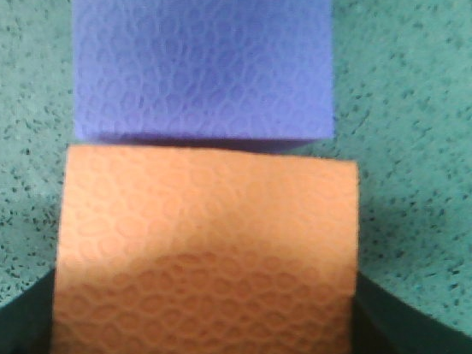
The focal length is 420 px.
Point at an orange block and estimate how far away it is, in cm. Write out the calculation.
Location: (207, 268)
Opposite edges: (57, 272), (354, 283)
Size in the image = sqrt((354 - 57)**2 + (283 - 272)**2) = 297 px
Real size ~ 6.0 cm
Distance from the camera = focal length * real size / size in the image = 420 * 6.0 / 297 = 8.5 cm
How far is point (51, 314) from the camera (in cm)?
8.1
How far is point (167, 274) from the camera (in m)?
0.083
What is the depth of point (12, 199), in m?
0.156
